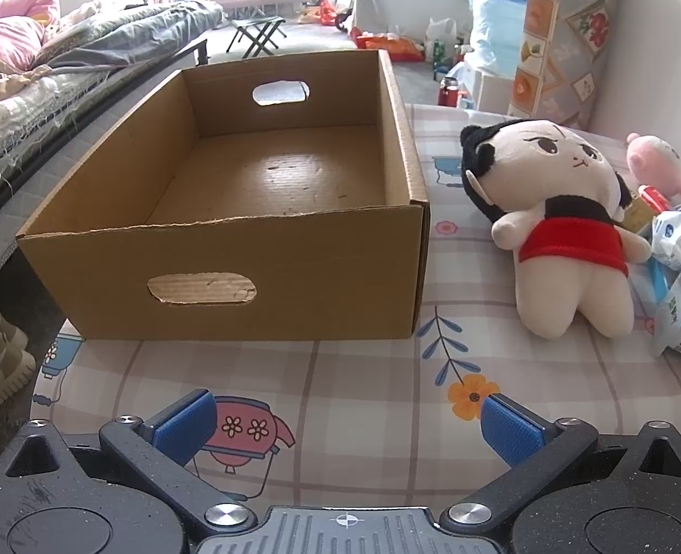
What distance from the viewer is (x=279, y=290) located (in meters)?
0.246

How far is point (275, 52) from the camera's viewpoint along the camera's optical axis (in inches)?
89.54

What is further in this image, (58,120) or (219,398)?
(58,120)

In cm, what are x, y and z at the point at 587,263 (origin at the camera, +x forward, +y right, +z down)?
(25.4, 17.4, -1.1)

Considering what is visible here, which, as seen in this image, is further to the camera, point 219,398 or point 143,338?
point 143,338

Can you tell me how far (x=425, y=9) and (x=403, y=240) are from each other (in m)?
2.453

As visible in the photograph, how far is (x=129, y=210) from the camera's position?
14.89 inches

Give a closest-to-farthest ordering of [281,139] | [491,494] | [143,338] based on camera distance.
[491,494], [143,338], [281,139]

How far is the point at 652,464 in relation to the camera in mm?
68

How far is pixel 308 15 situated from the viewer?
117.01 inches

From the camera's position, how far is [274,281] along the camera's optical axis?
9.41 inches

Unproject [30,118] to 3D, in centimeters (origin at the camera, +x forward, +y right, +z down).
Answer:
(52.4, -53.5, -28.2)

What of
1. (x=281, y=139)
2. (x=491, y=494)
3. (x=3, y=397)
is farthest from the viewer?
(x=3, y=397)

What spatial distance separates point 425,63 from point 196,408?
2.393 meters

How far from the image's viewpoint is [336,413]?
24.3 centimetres

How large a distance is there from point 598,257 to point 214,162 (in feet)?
1.407

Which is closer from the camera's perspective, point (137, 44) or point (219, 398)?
point (219, 398)

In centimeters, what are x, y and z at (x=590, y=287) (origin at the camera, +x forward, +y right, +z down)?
(25.5, 17.8, 0.5)

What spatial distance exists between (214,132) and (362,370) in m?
0.423

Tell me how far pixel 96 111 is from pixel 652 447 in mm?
1010

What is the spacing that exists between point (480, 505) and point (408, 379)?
7.88 inches

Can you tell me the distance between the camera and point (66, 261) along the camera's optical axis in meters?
0.228

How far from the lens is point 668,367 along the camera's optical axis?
23.3 centimetres
